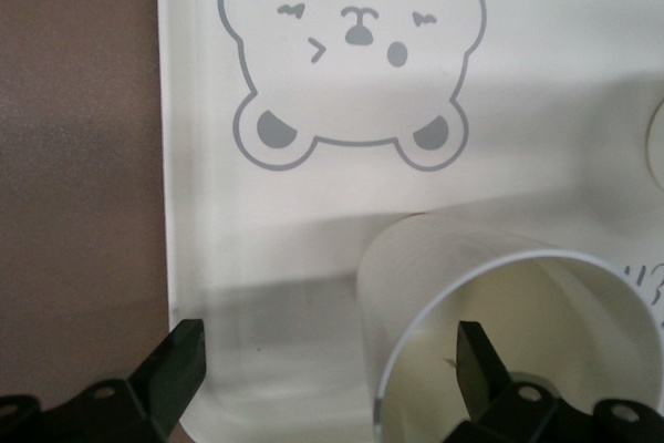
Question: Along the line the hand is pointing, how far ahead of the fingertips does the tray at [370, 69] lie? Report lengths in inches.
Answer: Around 0.5 in to go.

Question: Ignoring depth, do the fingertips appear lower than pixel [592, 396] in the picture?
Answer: No.

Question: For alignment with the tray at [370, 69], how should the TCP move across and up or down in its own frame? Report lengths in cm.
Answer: It's 1.5 cm right and 10.6 cm up in the gripper's frame.

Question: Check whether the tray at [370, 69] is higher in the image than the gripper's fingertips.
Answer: Yes.

